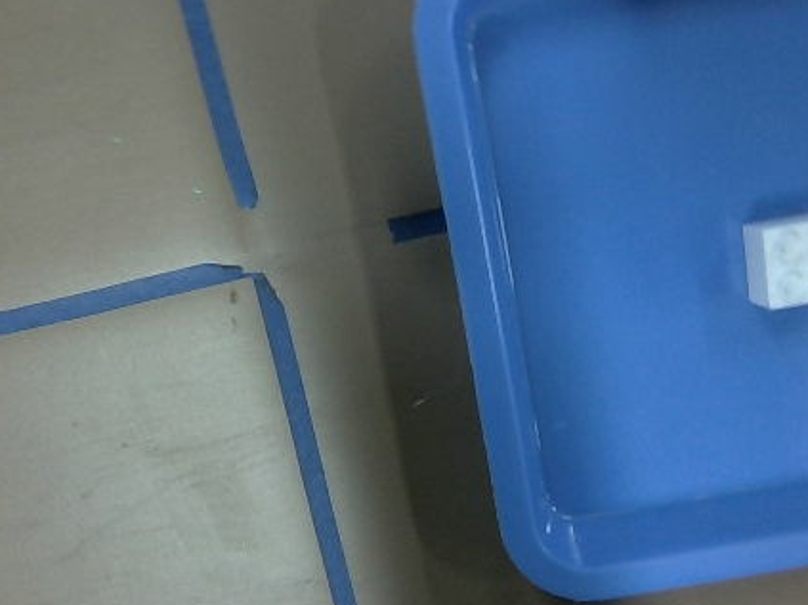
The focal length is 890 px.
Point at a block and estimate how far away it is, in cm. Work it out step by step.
Location: (795, 254)
Endpoints: (791, 218), (803, 305)
Apparent size = sqrt((803 - 791)^2 + (305 - 218)^2) = 88 px
Physical size: about 3.5 cm
Distance from the camera = focal length * physical size / apparent size = 890 * 3.5 / 88 = 35.4 cm
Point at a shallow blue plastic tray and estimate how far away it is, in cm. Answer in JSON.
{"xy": [663, 65], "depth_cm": 35.5}
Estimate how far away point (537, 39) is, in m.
0.353
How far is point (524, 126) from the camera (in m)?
0.360
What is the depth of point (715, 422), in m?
0.381
